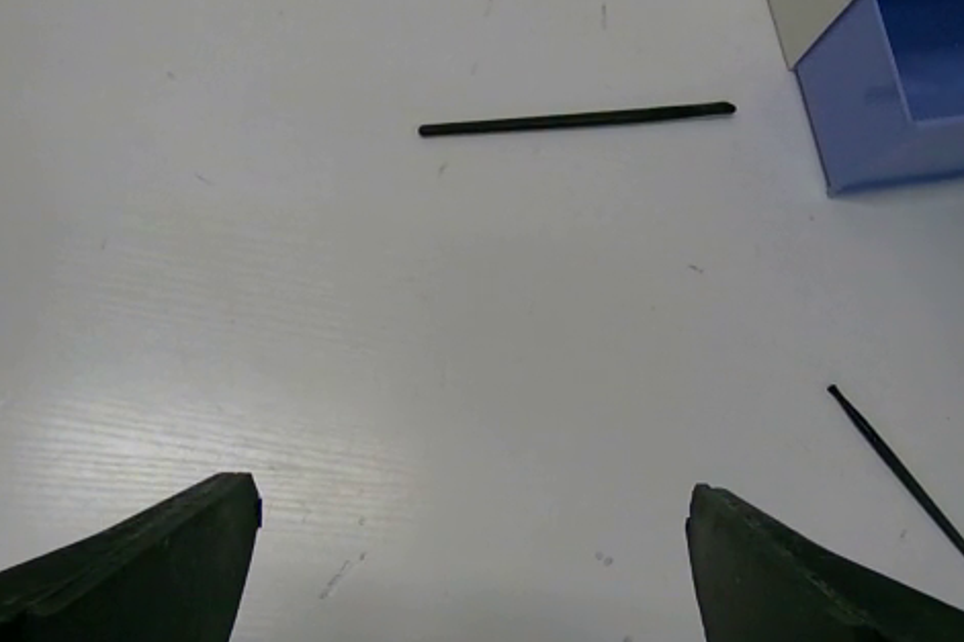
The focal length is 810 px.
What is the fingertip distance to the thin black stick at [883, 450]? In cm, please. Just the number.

34.6

